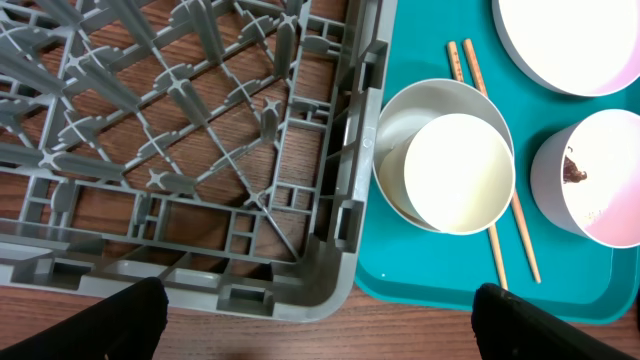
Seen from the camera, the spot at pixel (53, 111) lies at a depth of 0.233 m.
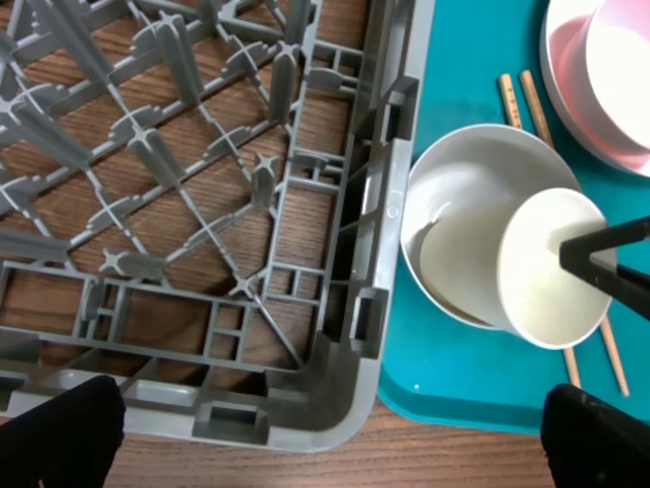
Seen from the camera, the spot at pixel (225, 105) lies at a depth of 0.280 m.
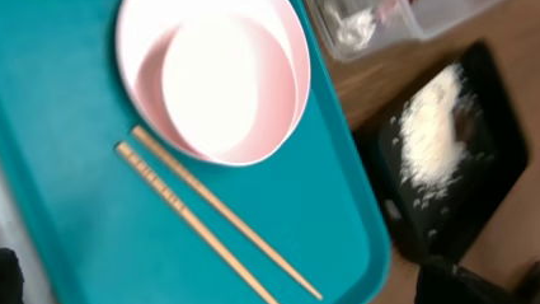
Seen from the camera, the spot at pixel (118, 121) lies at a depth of 0.303 m.
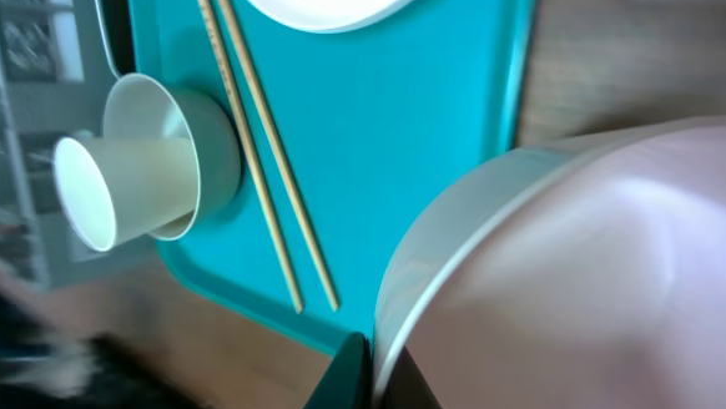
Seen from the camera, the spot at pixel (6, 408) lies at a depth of 0.418 m.
